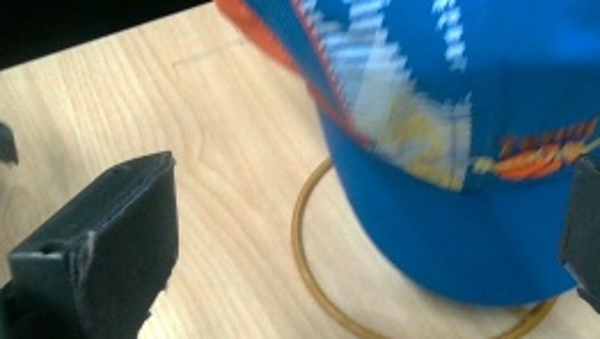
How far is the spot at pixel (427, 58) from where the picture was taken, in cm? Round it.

13 cm

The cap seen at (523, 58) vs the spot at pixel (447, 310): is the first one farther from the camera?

Nope

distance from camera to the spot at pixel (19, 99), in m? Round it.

0.41 m

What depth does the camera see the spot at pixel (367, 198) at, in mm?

231 mm

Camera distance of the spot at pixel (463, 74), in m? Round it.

0.13 m

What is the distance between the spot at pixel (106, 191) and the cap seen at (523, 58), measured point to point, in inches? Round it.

4 in

